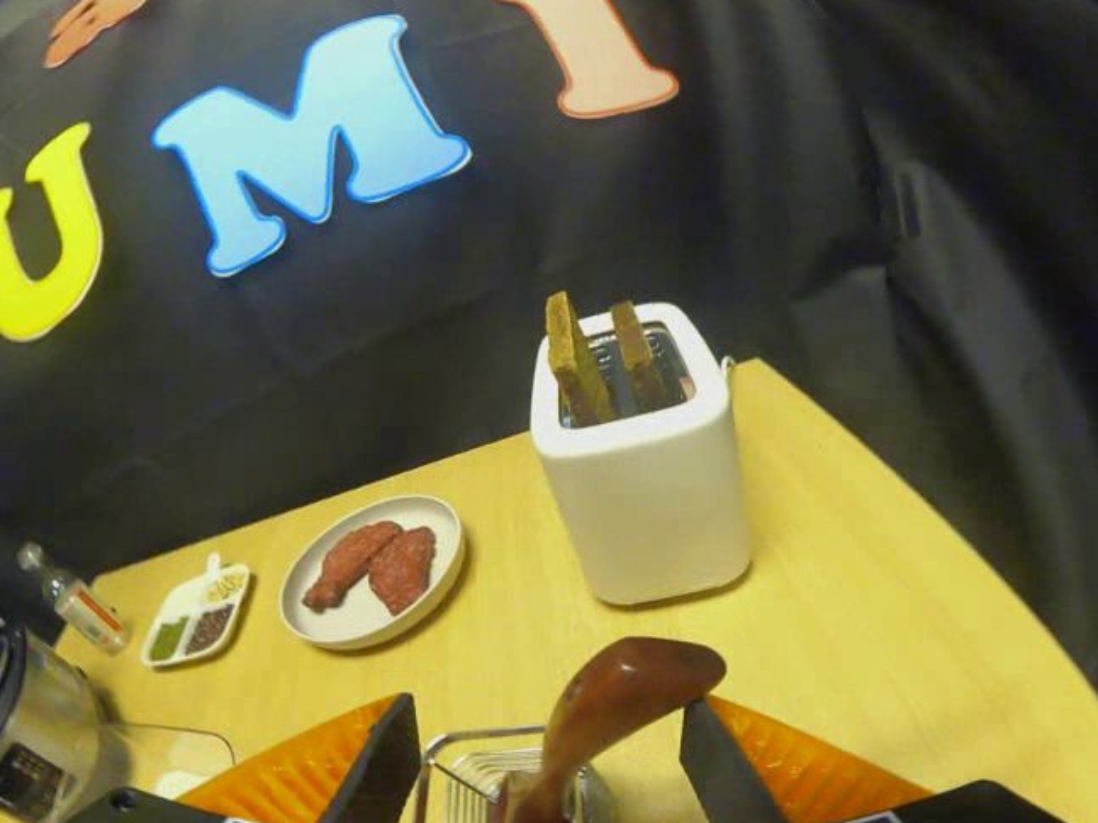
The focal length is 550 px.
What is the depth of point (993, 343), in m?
0.520
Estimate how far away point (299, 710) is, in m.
0.369
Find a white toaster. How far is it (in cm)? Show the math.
Pixel: (647, 484)
Opposite edges: (546, 474), (735, 433)
Size in the image = sqrt((735 - 546)^2 + (474 - 433)^2) = 193 px
Actual size: about 10.5 cm
Distance from the camera = focal length * actual size / size in the image = 550 * 10.5 / 193 = 29.9 cm
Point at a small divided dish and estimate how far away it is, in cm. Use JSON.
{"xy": [194, 615], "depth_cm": 51.0}
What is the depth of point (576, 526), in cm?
30.2
